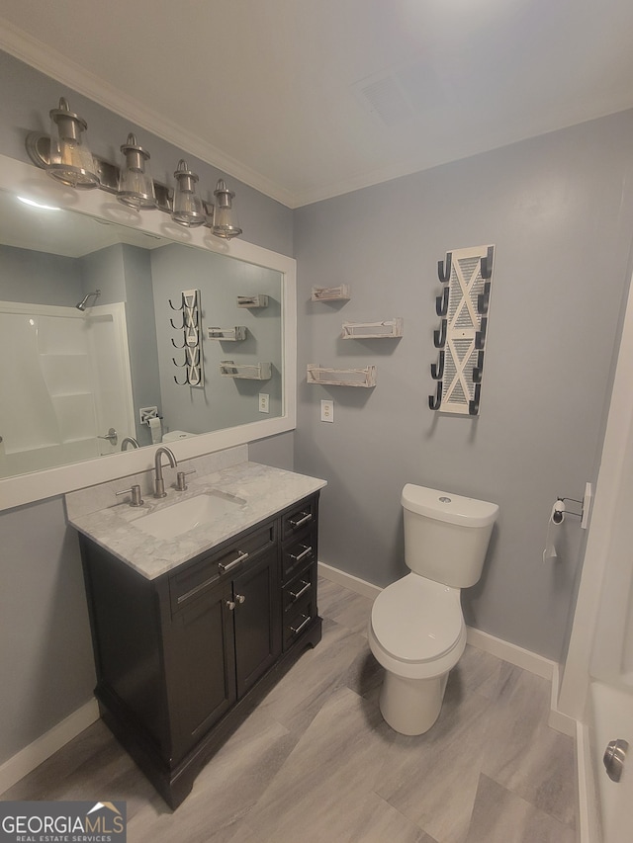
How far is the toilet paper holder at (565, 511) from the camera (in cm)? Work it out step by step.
Endpoints: (585, 485), (585, 529)
Physical size ≈ 18.9 cm
Apparent size = 529 − 485 = 44 px
Focal length ≈ 350 px
Distance = focal length × physical size / apparent size = 350 × 18.9 / 44 = 150.3 cm
